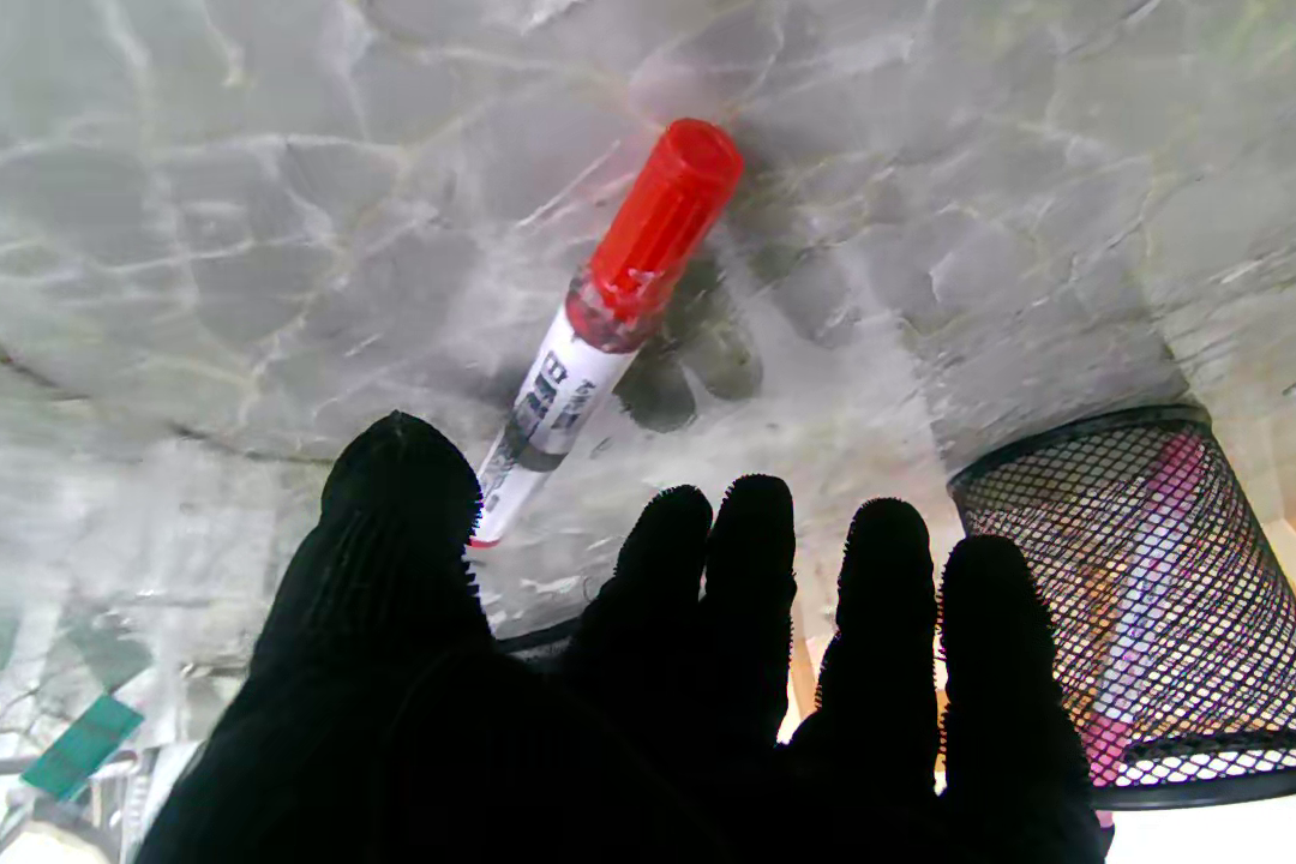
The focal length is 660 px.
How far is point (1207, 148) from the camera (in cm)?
9.5
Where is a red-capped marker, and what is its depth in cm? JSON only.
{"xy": [682, 190], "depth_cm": 7.5}
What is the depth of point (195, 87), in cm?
6.6
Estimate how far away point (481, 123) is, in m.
0.075
